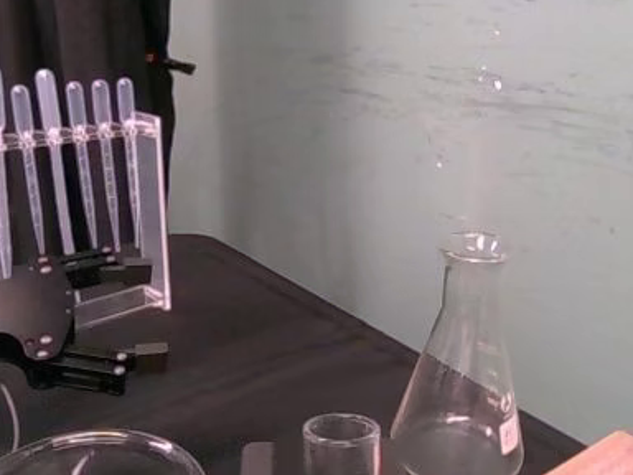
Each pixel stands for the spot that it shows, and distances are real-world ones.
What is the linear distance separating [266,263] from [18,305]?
3.034 feet

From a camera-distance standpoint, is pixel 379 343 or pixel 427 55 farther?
pixel 427 55

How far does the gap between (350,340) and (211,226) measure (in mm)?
918

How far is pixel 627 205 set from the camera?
671 millimetres

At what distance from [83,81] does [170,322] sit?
1.356 ft

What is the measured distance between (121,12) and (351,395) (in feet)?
2.08

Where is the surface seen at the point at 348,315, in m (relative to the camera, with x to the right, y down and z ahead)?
(0.030, 0.076, 0.635)

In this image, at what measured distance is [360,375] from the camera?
21.01 inches

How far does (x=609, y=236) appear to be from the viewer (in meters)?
0.69

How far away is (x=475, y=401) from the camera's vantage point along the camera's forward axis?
1.293 feet

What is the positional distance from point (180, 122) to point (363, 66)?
2.144 feet

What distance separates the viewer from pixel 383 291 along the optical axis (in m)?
1.02

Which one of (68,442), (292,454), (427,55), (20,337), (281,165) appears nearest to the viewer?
(68,442)

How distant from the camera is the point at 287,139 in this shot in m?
1.14

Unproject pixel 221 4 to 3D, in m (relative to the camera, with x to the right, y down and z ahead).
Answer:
(-0.184, -0.449, 1.238)

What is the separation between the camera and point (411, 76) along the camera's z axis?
878 millimetres

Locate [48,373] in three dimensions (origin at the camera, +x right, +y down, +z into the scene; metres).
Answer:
(-0.150, 0.076, 0.355)

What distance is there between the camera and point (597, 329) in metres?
0.72

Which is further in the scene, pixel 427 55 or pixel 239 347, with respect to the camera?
pixel 427 55

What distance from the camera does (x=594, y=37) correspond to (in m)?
0.66

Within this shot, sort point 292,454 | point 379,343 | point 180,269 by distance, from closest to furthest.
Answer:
point 292,454 → point 379,343 → point 180,269

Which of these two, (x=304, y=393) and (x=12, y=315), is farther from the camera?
(x=304, y=393)

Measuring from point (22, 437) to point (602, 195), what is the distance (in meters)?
0.59
